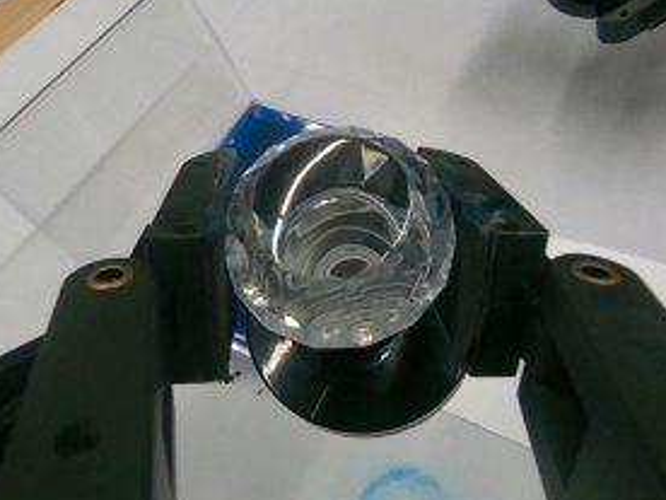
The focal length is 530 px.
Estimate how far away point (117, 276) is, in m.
0.08
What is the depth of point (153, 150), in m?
0.28
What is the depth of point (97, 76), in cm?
24.1
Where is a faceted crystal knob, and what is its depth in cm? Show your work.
Position in the image: (339, 237)
Edge pixels: (341, 129), (341, 346)
Size in pixels = 346 - 129 = 217 px
True size ≈ 4.0 cm
Depth = focal length · true size / size in pixels = 530 · 4.0 / 217 = 9.8 cm
